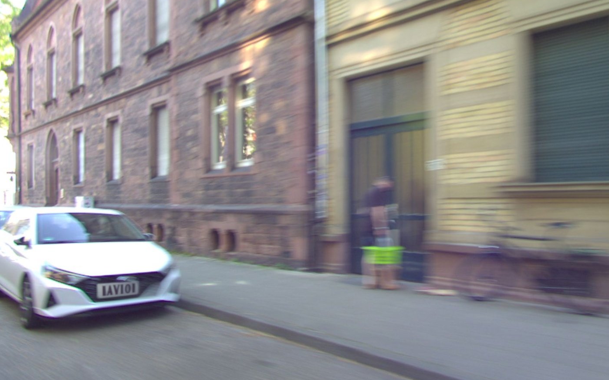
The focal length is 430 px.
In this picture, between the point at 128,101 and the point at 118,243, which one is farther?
the point at 128,101

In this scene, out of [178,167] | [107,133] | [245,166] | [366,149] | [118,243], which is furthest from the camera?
[107,133]

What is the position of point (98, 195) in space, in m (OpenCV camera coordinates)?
(-7.12, 0.17, 15.80)

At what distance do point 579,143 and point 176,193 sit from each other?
9187mm

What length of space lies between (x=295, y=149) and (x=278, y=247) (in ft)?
6.01

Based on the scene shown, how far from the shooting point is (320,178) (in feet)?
26.0

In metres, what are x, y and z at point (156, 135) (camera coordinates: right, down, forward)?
(-4.28, -1.53, 13.05)

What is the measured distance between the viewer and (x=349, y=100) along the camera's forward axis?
307 inches

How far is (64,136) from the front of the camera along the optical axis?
1841 cm

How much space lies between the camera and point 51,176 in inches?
801

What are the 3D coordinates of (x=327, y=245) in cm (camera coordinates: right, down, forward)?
(43, 96, 777)

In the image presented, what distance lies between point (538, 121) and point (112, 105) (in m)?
13.5

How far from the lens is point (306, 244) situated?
7.84 metres

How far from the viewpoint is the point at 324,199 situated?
780 centimetres

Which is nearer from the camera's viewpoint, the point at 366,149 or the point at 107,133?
the point at 366,149

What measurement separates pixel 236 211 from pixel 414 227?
4.07m

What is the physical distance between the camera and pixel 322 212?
781 centimetres

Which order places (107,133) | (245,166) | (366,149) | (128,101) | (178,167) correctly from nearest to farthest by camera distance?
1. (366,149)
2. (245,166)
3. (178,167)
4. (128,101)
5. (107,133)

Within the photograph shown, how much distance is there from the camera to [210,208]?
33.3ft

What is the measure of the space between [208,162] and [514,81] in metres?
7.10

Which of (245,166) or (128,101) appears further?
(128,101)

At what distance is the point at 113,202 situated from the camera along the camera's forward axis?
48.6 feet

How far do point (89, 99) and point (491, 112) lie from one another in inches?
590
